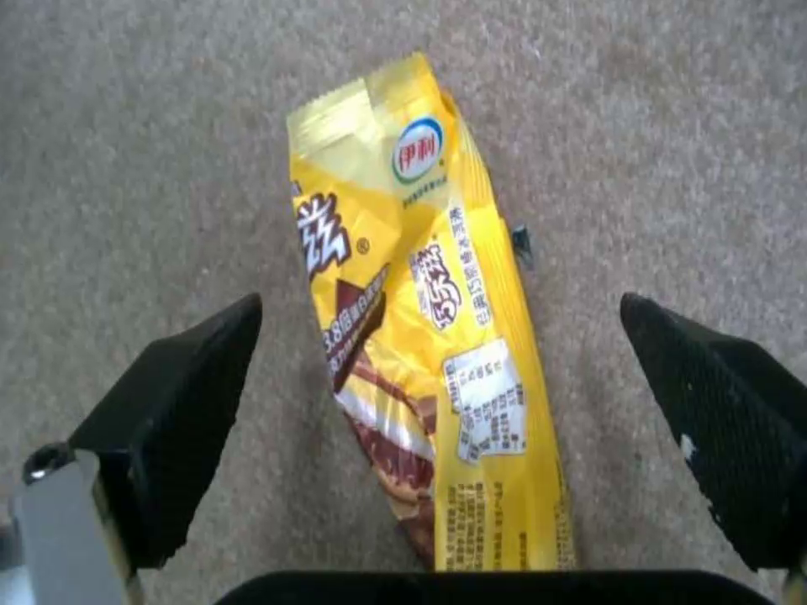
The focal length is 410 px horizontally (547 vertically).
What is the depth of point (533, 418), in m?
0.135
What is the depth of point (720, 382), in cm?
8.2
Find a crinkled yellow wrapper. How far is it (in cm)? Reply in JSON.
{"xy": [419, 337], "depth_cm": 14.3}
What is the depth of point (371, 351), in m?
0.146
